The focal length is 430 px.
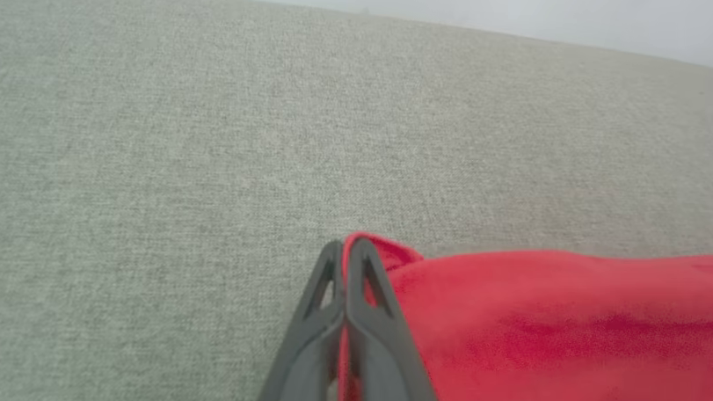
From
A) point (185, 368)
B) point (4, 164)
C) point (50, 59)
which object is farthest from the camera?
point (50, 59)

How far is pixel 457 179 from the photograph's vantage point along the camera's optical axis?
180mm

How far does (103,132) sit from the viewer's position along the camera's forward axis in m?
0.159

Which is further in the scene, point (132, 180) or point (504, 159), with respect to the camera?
point (504, 159)

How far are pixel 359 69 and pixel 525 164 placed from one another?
94mm

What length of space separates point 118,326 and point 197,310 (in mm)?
22

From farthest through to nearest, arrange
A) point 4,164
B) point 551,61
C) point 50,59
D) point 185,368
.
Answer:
point 551,61 > point 50,59 > point 4,164 > point 185,368

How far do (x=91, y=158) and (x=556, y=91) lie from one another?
23.7cm

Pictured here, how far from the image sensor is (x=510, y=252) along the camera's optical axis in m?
0.156

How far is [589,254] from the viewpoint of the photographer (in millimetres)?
166

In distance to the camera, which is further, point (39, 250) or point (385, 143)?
point (385, 143)

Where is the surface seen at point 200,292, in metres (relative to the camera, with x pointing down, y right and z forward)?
(0.028, -0.047, 0.125)

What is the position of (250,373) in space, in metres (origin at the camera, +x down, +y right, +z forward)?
(0.048, -0.029, 0.113)

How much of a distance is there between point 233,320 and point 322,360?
60 millimetres

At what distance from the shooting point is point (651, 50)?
1.751 ft

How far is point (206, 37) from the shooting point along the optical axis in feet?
0.717

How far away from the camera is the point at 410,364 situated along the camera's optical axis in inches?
2.71

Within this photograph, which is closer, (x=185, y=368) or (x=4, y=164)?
(x=185, y=368)

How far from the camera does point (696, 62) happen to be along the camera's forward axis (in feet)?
1.826

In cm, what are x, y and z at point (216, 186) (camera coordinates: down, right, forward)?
(-0.5, -5.0, 15.2)

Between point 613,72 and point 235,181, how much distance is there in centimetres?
26.6

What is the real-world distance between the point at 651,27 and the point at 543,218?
1.568 ft

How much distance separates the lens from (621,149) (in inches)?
8.76
